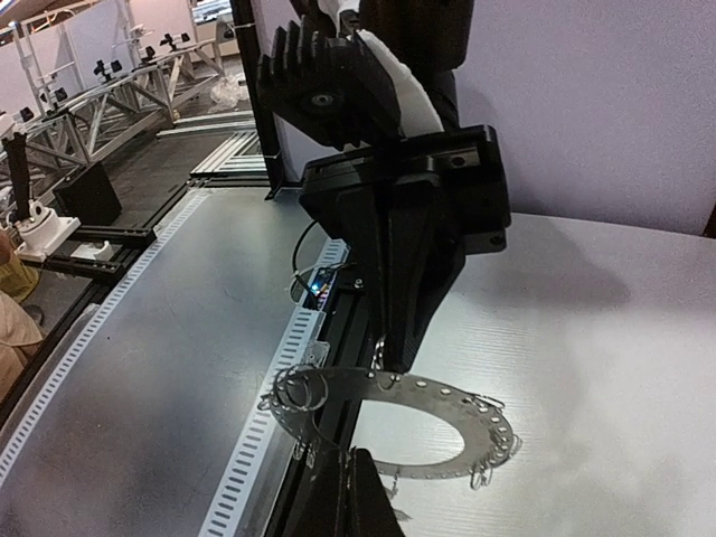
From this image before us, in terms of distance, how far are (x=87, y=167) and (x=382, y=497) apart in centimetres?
288.6

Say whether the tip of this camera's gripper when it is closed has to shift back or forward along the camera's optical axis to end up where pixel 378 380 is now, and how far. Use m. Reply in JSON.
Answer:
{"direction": "forward", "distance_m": 0.062}

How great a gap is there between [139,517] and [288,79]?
1.516 feet

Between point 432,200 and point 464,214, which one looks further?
point 464,214

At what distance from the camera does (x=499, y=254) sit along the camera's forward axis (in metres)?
0.598

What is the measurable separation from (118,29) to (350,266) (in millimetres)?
4413

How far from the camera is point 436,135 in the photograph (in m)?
0.166

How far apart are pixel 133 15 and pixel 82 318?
4.279 metres

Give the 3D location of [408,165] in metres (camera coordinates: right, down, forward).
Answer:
(0.027, -0.047, 0.165)

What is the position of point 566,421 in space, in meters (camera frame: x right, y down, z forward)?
(0.255, 0.176, 0.373)

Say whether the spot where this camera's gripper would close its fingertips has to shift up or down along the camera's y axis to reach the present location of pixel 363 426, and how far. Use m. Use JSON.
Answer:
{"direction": "down", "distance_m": 0.125}

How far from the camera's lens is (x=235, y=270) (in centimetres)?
63.5

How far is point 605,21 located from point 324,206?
25.61 inches

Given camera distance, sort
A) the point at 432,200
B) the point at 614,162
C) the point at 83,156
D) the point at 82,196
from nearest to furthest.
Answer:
1. the point at 432,200
2. the point at 614,162
3. the point at 82,196
4. the point at 83,156

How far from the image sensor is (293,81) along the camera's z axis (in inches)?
4.17

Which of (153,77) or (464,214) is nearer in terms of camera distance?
(464,214)

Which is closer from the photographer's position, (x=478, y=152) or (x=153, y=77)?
(x=478, y=152)

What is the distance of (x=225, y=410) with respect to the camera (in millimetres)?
436

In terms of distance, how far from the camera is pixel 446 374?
0.447 m

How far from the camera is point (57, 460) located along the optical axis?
0.376 m

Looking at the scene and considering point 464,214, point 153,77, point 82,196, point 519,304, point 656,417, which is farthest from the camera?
point 153,77

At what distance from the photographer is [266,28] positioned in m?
0.606

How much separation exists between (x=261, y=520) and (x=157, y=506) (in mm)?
128

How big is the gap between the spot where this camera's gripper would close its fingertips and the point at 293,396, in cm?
7.8

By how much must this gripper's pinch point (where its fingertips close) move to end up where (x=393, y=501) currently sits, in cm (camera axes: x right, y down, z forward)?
(4.5, 18.3, 24.5)

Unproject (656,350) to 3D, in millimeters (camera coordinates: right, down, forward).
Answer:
(436, 114, 413)

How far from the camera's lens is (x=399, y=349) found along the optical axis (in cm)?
14.8
